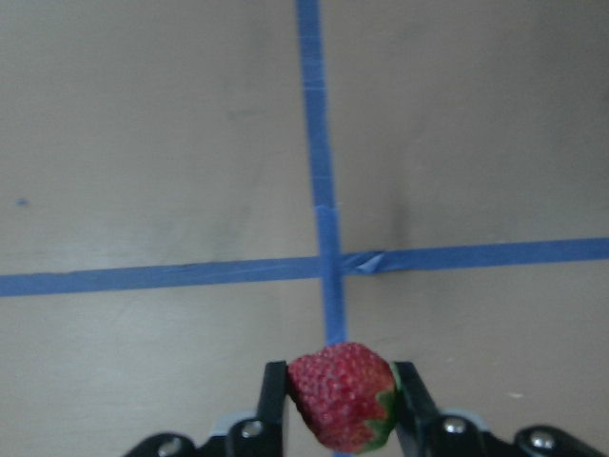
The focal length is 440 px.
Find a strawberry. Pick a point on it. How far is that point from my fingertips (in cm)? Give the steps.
Where the fingertips would meet: pixel (339, 389), depth ≈ 16.0 cm
Strawberry: pixel (341, 385), depth ≈ 13.0 cm
Forward = object depth - fingertip depth = 13.0 - 16.0 = -3.0 cm
Right of the fingertips ≈ -0.2 cm
Down from the fingertips ≈ -1.2 cm
Straight-line distance = √(forward² + right² + down²) = √((-3.0)² + (-0.2)² + (-1.2)²) = 3.2 cm
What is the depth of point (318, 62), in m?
0.187
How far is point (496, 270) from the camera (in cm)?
19.8
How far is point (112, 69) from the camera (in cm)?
18.7
